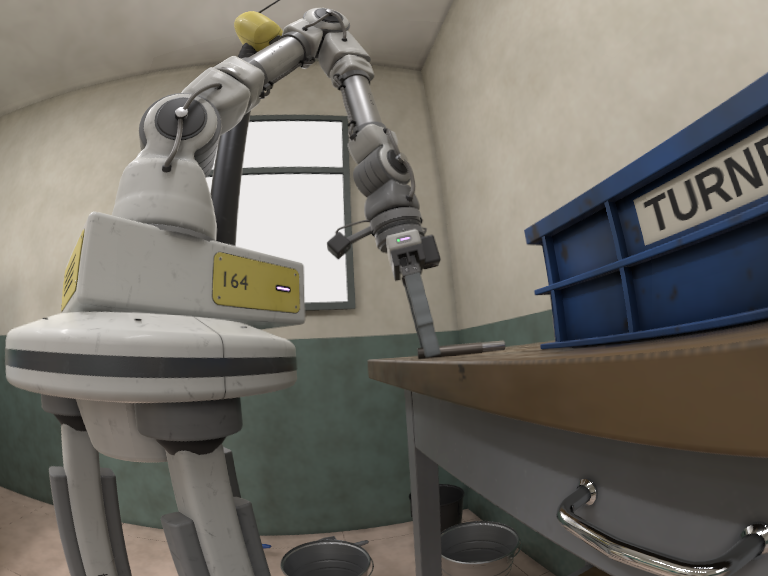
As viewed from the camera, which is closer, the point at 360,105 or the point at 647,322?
the point at 647,322

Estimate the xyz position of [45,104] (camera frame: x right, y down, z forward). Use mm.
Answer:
(-2601, -1410, 1400)

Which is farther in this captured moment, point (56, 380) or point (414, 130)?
point (414, 130)

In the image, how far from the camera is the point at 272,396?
1.472 meters

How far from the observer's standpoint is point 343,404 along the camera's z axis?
1.537 metres

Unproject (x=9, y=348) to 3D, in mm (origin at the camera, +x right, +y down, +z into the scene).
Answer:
(-302, 49, 151)

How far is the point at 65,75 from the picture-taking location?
1314mm

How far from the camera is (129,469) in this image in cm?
121.0

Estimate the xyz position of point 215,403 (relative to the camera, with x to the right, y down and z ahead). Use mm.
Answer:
(-130, 89, 231)

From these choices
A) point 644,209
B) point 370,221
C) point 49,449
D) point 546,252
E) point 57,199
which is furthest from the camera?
point 57,199

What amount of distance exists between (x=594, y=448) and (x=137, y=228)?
39.5cm

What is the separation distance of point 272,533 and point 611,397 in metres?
1.794

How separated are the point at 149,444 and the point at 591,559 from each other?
36.5 centimetres

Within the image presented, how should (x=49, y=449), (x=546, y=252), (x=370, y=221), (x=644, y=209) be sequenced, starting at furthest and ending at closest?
(x=49, y=449) > (x=370, y=221) > (x=546, y=252) > (x=644, y=209)

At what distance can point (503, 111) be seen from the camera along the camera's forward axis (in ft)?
3.961

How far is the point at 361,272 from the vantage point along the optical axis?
1.688 meters

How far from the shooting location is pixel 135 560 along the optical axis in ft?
2.763

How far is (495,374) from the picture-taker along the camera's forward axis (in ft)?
0.674

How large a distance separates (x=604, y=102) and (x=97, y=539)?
1.333 meters

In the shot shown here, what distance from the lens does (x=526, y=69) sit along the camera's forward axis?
3.325 ft

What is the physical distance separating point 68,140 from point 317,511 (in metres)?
2.732

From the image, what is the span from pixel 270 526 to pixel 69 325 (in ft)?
5.442
